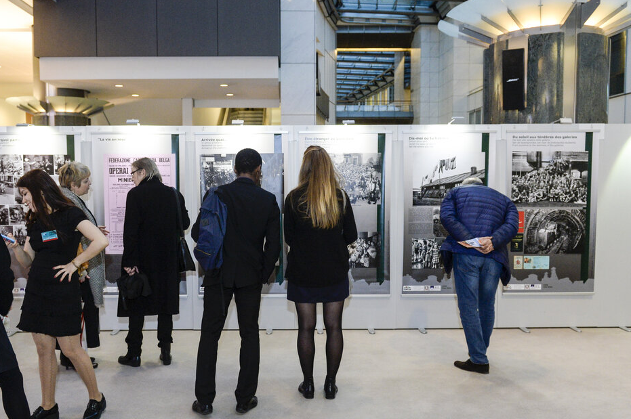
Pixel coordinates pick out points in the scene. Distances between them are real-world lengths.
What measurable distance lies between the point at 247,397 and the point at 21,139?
12.5 ft

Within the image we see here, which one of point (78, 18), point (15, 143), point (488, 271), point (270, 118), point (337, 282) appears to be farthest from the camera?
point (270, 118)

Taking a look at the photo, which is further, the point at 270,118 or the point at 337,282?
the point at 270,118

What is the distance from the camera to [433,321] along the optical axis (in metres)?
5.71

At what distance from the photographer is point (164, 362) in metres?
4.38

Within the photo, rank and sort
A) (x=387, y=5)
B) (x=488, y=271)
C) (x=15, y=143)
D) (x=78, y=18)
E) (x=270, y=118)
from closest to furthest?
1. (x=488, y=271)
2. (x=15, y=143)
3. (x=78, y=18)
4. (x=270, y=118)
5. (x=387, y=5)

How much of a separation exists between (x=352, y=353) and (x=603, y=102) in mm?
4427

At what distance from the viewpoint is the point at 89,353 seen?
468cm

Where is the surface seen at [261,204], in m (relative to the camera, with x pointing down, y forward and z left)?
(-0.03, 3.30, 0.34)

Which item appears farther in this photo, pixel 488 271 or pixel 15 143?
pixel 15 143

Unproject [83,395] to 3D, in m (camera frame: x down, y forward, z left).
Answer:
(1.38, 3.67, 1.72)

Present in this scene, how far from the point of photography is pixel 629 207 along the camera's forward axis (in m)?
5.88

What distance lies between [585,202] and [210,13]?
21.1ft

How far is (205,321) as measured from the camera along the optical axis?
328 centimetres

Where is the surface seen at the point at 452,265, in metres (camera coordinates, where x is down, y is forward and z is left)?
(0.48, 4.57, -1.18)

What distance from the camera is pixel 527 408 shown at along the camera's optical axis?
142 inches

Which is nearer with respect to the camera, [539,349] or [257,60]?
[539,349]

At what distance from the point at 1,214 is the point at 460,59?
19.5 m

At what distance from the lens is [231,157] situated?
5437mm

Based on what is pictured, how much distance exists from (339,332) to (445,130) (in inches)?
111

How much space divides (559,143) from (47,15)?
7931 millimetres

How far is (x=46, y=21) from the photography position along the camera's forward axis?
8.46 m

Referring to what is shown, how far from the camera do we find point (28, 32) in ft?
30.7
